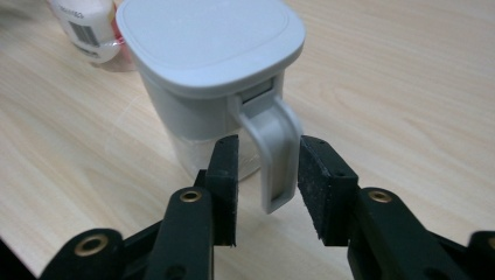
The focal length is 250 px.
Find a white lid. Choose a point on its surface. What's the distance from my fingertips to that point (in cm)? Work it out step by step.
Where the fingertips would meet: pixel (267, 159), depth ~ 11.2 cm
White lid: pixel (214, 44), depth ~ 10.6 cm
Ahead = object depth - fingertip depth = 10.6 - 11.2 = -0.6 cm
Right of the fingertips ~ -2.3 cm
Down from the fingertips ~ -4.8 cm
Distance = sqrt(ahead**2 + right**2 + down**2) = sqrt((-0.6)**2 + (-2.3)**2 + (-4.8)**2) = 5.4 cm
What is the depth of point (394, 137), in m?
0.219
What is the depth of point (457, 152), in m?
0.210
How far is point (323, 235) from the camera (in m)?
0.078
